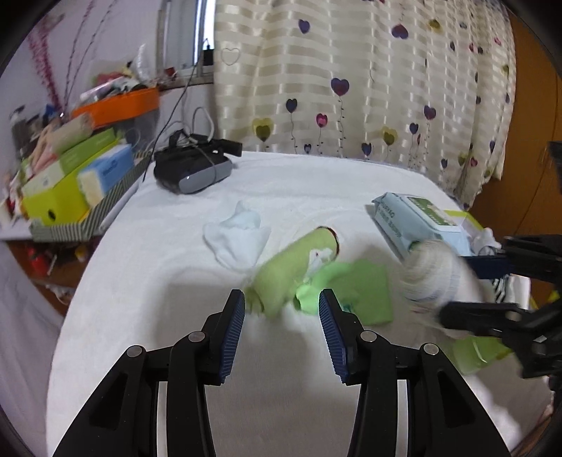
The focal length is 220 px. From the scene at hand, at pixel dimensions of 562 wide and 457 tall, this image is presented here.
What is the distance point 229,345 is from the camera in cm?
8.0

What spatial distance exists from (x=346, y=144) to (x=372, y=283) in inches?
24.32

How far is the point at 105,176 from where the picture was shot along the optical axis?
292mm

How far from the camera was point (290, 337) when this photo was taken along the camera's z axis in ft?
0.595

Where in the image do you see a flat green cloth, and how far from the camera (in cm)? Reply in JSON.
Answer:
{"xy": [365, 291], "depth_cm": 21.9}

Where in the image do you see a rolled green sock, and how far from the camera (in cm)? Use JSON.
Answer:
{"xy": [292, 270], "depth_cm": 18.0}

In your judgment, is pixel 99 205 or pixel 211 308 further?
pixel 99 205

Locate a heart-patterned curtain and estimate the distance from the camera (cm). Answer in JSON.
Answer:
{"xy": [351, 87], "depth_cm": 54.5}

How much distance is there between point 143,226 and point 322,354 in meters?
0.292

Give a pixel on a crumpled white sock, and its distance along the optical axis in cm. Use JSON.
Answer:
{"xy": [239, 239], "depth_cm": 21.9}

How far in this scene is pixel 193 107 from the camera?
58.3cm

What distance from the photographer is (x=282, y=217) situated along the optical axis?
0.314 metres

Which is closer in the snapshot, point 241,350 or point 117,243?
point 241,350

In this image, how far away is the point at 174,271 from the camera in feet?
0.736

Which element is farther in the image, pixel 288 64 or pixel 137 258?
pixel 288 64

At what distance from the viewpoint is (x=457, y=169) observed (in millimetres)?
756

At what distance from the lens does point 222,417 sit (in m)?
0.120

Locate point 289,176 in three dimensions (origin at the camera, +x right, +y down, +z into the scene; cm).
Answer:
(1.7, -12.2, 41.6)

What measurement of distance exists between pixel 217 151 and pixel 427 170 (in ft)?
3.016

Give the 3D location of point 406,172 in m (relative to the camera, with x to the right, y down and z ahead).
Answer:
(0.363, -0.190, 0.528)

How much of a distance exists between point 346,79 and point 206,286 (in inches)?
27.96
